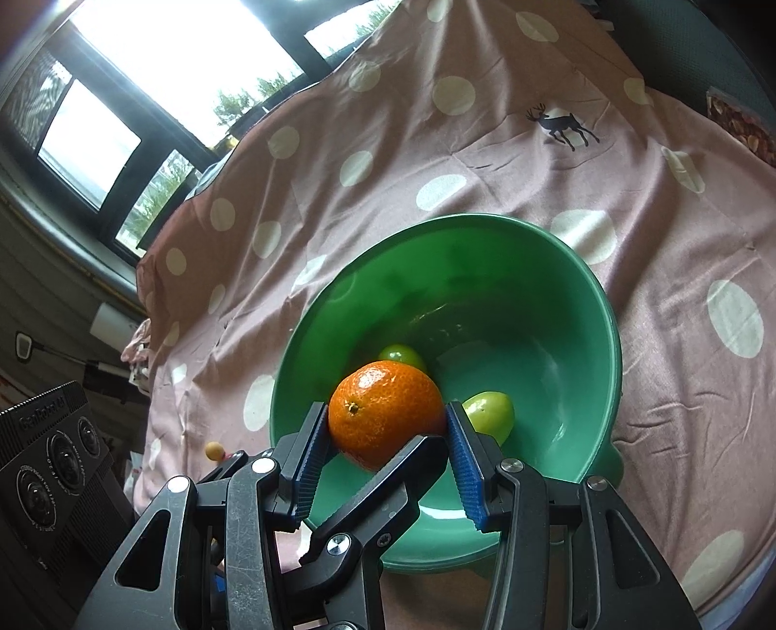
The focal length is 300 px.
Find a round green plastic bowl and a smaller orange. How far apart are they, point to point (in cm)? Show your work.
Round green plastic bowl: pixel (499, 307), depth ~ 20.9 cm
Smaller orange: pixel (386, 403), depth ~ 10.1 cm
Gap across the image ~ 9.4 cm
Depth gap = 20.9 - 10.1 = 10.8 cm
Distance = sqrt(gap across the image**2 + depth gap**2) = sqrt(9.4**2 + 10.8**2) = 14.3 cm
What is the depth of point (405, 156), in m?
0.40
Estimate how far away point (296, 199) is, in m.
0.47
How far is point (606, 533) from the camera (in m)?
0.04
